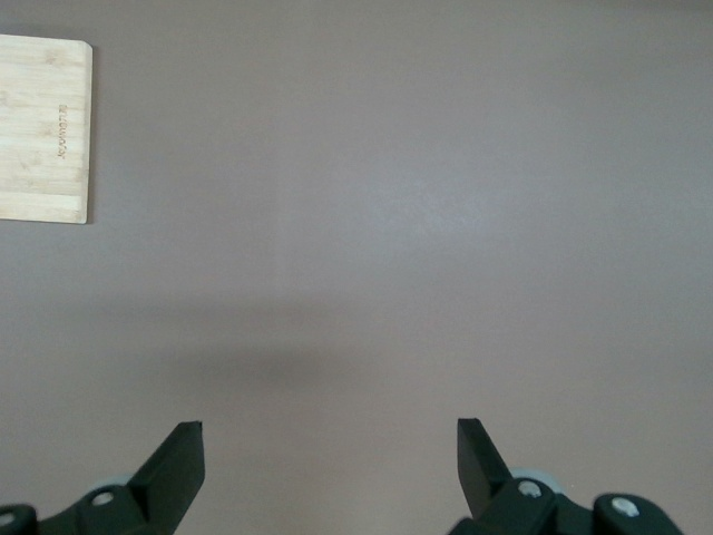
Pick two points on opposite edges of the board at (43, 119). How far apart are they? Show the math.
Actual size ≈ 23.8 cm
Endpoints: (41, 221), (46, 38)
Size in the image = √((46 − 41)² + (221 − 38)²) = 183 px
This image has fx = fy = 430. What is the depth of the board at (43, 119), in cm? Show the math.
Depth = focal length × actual size ÷ size in the image = 430 × 23.8 ÷ 183 = 55.9 cm
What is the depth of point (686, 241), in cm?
59.8
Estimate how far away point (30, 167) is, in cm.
56.6
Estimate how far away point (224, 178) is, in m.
0.586
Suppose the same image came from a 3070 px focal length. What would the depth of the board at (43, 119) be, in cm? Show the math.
Depth = focal length × actual size ÷ size in the image = 3070 × 23.8 ÷ 183 = 399.3 cm
